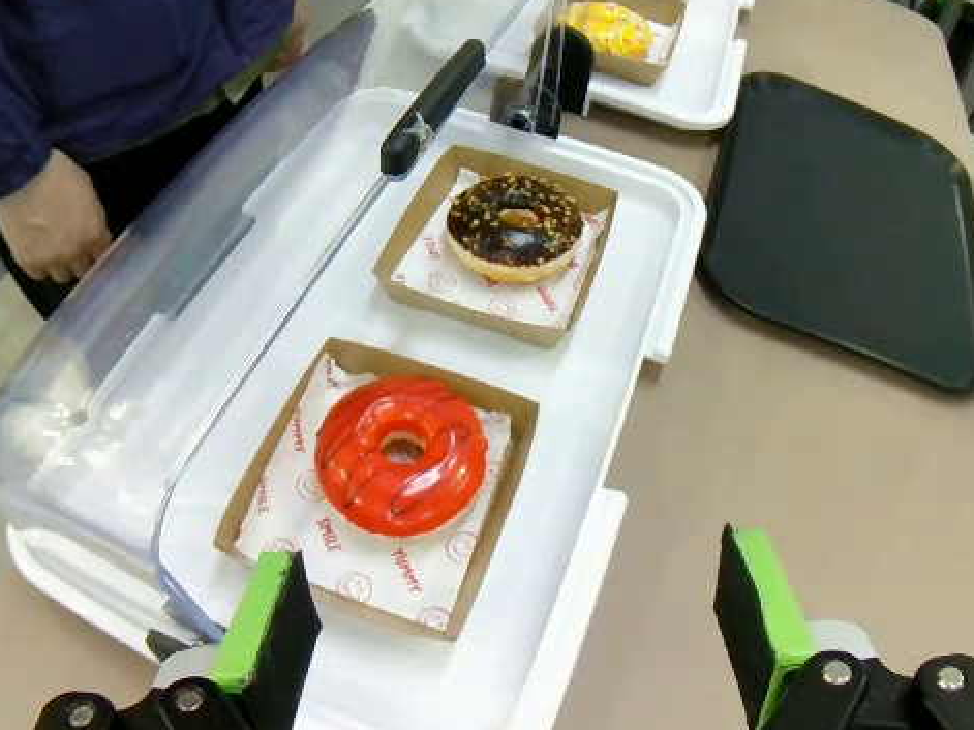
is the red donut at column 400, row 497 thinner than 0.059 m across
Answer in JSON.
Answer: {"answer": false}
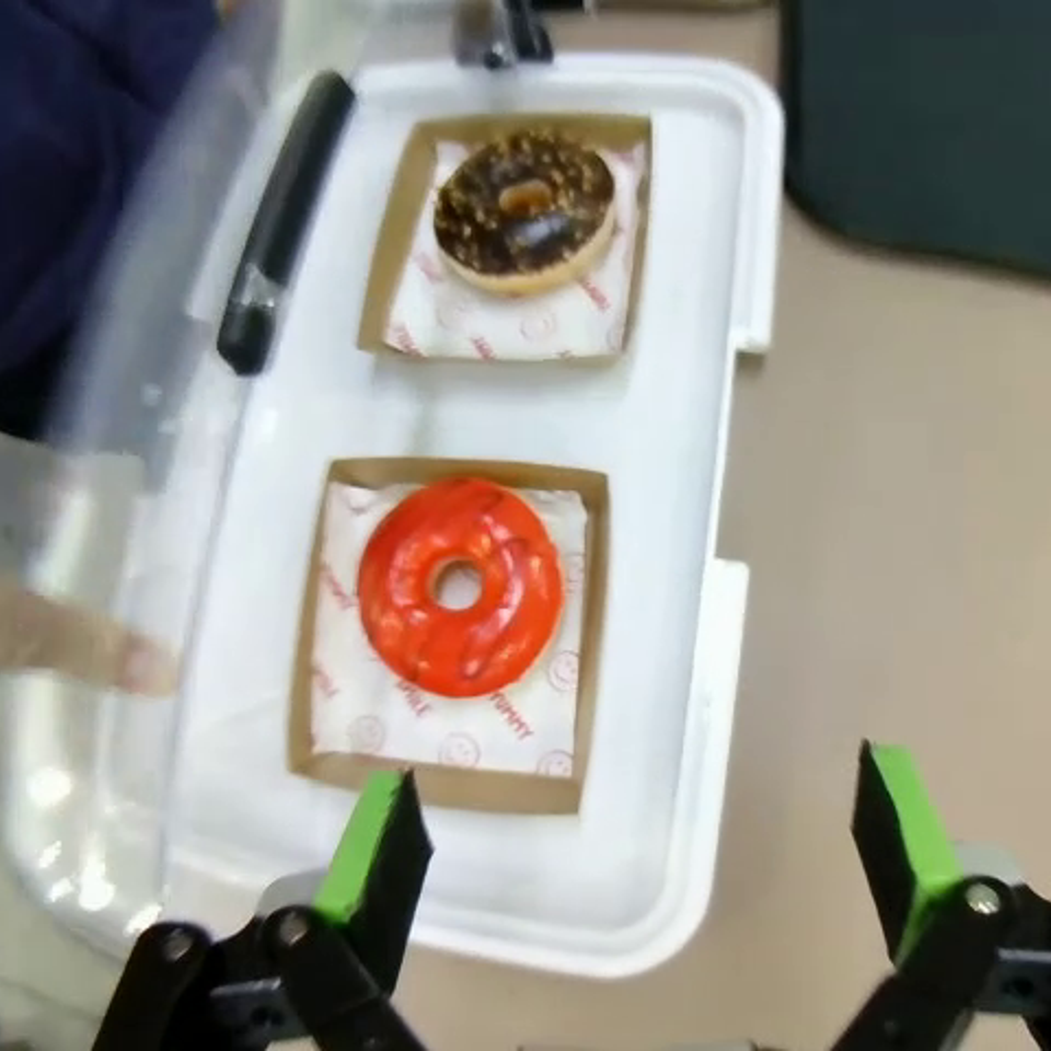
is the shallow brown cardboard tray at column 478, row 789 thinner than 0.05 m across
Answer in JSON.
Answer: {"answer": false}
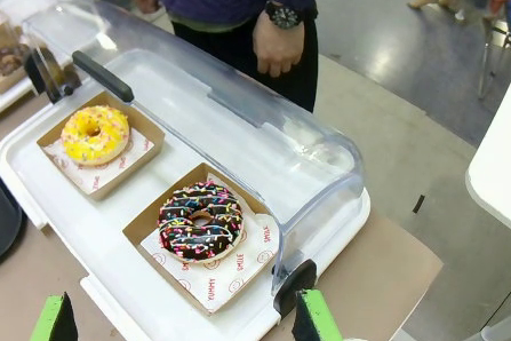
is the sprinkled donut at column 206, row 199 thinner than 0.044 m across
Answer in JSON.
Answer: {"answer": false}
